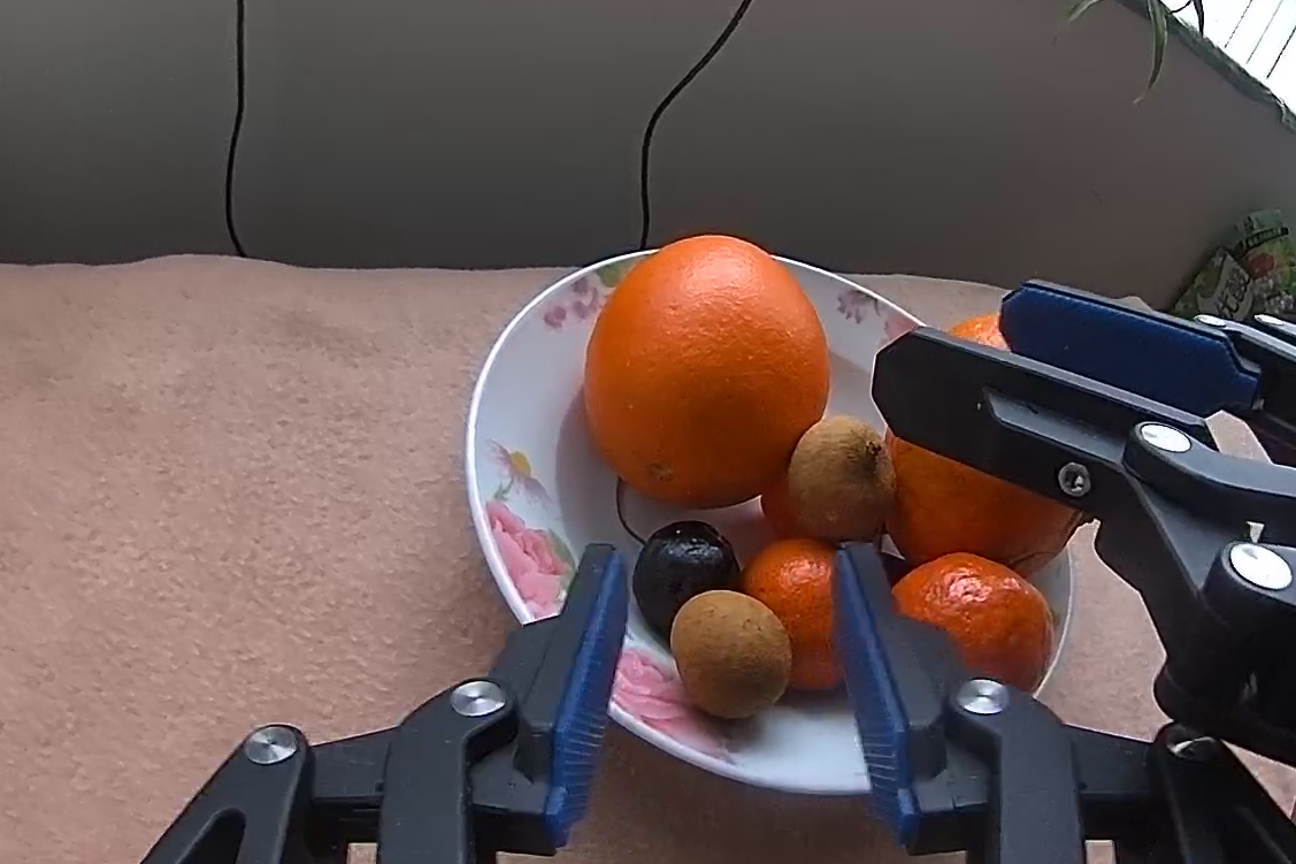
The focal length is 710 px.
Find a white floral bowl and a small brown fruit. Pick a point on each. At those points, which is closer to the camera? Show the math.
White floral bowl: pixel (543, 492), depth ≈ 16.9 cm
Small brown fruit: pixel (728, 637), depth ≈ 13.4 cm
Compare the depths: 13.4 < 16.9
Answer: small brown fruit
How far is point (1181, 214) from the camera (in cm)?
61.3
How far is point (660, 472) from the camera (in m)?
0.169
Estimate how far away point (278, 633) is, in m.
0.137
